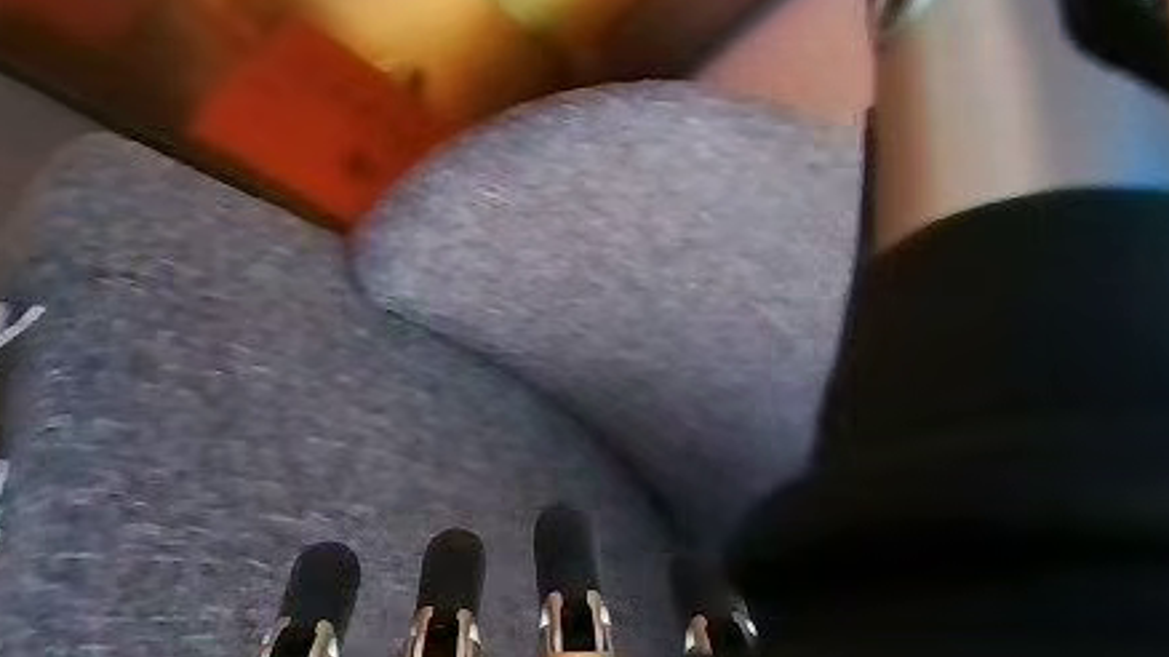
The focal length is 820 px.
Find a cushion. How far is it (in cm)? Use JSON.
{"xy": [636, 244], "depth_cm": 61.1}
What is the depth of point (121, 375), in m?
0.401
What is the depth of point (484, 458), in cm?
57.6
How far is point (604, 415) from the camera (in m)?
0.723
